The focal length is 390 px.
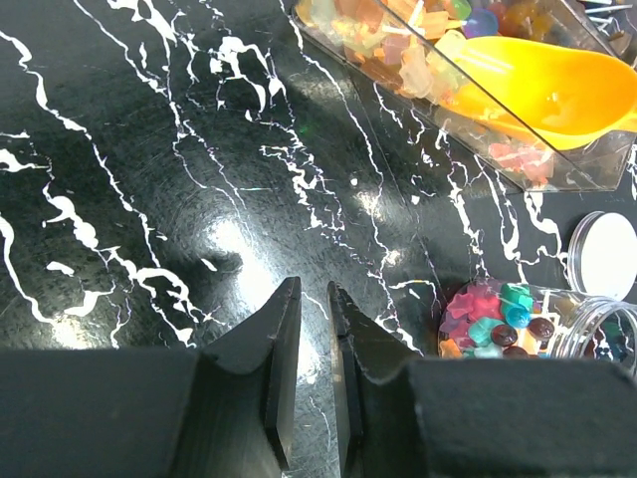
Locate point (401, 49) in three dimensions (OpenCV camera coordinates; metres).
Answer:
(0.045, -0.107, 0.214)

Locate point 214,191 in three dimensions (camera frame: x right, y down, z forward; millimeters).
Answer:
(-58, -28, 212)

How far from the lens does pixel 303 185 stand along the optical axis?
0.764ft

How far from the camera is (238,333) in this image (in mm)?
91

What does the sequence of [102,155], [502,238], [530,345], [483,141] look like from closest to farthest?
[102,155] → [530,345] → [483,141] → [502,238]

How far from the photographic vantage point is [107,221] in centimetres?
19.1

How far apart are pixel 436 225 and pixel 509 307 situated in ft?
0.235

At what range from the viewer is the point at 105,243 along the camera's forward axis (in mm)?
191

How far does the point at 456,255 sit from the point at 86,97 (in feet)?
0.813

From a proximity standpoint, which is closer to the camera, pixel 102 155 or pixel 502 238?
pixel 102 155

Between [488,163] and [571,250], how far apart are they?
12.0 centimetres

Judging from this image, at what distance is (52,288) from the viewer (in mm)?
183

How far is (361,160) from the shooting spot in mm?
249

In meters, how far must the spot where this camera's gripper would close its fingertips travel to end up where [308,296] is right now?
0.089

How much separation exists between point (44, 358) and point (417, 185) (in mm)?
256

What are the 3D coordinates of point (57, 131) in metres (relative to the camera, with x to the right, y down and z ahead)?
(-0.124, -0.052, 0.181)

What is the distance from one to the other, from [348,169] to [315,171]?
0.077 feet

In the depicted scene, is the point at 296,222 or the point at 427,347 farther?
the point at 427,347

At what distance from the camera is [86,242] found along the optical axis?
188 millimetres

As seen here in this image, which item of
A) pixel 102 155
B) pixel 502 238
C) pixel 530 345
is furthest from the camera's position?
pixel 502 238

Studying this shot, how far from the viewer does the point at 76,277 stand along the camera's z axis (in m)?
0.186

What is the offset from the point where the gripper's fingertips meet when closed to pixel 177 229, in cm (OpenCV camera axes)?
(-7.3, -2.6, 5.6)

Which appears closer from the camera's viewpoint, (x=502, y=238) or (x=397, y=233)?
(x=397, y=233)

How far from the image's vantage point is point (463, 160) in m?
0.283

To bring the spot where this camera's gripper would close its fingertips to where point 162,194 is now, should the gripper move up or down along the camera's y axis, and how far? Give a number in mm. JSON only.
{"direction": "up", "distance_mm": 44}

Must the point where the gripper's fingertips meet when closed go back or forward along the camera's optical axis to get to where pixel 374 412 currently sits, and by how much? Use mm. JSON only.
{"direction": "back", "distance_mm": 100}

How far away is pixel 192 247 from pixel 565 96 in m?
0.247
